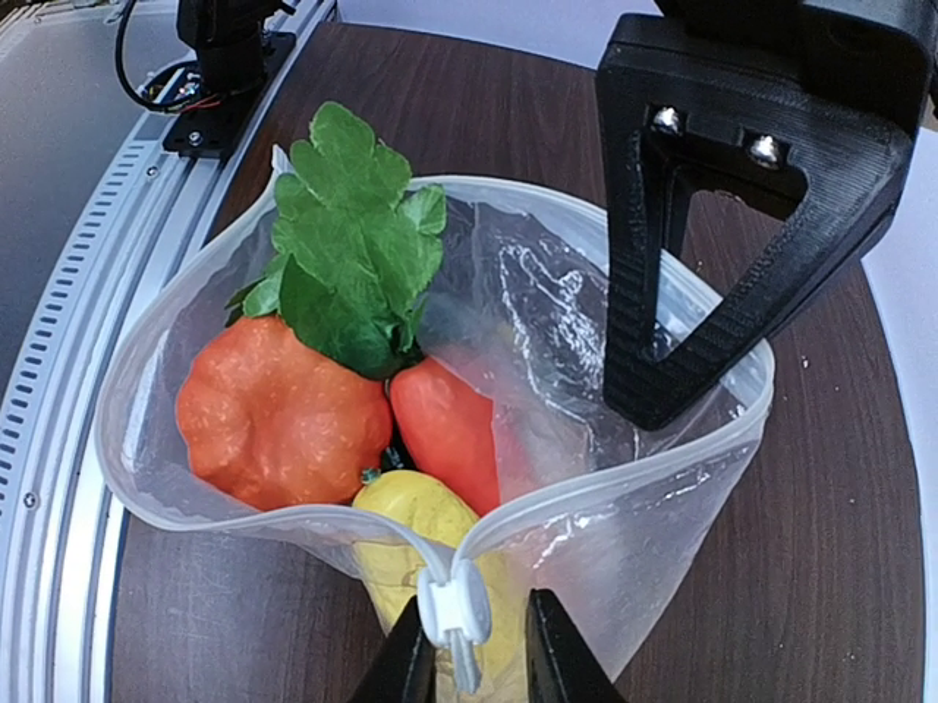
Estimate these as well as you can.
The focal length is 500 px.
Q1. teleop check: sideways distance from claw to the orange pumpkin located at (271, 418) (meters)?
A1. Estimate: 0.069 meters left.

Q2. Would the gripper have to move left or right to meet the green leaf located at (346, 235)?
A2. My answer: left.

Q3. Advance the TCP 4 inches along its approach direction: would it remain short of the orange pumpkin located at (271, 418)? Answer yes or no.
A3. No.

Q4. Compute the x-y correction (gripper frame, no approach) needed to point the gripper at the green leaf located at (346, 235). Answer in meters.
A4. You'd move 0.039 meters left and 0.062 meters up.

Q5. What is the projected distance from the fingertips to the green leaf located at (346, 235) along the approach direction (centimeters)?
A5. The green leaf located at (346, 235): 7.7 centimeters.

